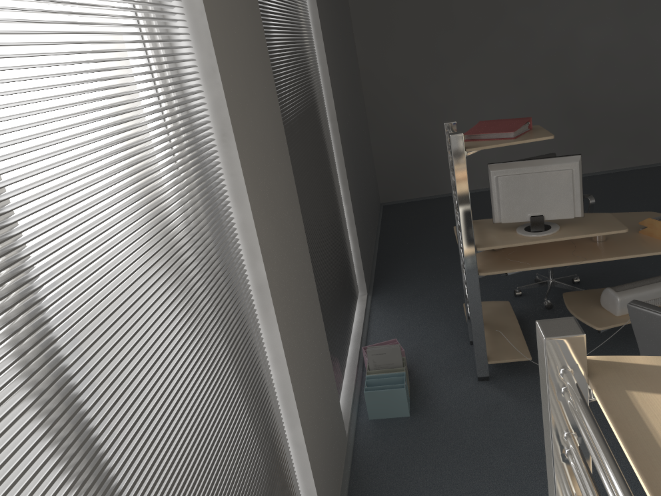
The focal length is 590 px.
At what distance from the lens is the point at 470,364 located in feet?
12.9

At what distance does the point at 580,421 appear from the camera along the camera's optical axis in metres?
0.99

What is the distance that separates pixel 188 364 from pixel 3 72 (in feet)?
2.67

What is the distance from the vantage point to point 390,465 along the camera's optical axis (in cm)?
313

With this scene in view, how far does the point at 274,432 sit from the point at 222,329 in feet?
1.99

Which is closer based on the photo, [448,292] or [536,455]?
[536,455]

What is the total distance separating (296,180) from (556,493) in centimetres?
234

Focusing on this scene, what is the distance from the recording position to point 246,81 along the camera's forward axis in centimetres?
227

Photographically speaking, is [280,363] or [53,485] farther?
[280,363]

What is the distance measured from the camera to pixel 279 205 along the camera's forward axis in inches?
99.0

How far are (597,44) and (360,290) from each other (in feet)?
14.9

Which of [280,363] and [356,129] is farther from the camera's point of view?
[356,129]

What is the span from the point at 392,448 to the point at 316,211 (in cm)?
147

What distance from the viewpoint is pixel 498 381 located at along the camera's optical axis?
369 cm

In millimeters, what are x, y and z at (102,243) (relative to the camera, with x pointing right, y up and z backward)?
(-475, 9, -1232)

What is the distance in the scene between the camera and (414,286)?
5310 mm

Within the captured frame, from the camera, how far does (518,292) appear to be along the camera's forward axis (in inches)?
186

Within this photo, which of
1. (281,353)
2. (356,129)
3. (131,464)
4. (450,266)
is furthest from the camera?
(356,129)

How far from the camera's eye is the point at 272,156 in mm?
2501

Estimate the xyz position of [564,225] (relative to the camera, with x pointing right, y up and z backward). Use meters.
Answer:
(1.40, 0.13, -3.52)

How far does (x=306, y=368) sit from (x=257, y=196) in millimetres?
840

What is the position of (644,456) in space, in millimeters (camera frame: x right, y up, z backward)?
(463, -307, -868)

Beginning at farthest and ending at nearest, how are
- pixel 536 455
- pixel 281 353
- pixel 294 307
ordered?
1. pixel 536 455
2. pixel 294 307
3. pixel 281 353
